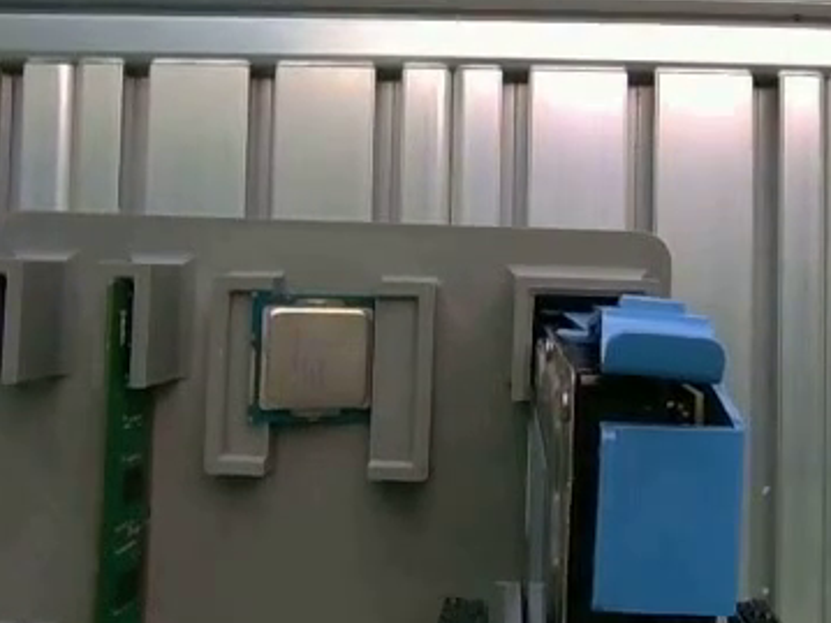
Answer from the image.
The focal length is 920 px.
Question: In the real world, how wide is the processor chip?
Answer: It's about 3.1 cm across.

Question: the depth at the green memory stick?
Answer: About 25.1 cm.

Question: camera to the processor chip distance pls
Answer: 26.2 cm or so.

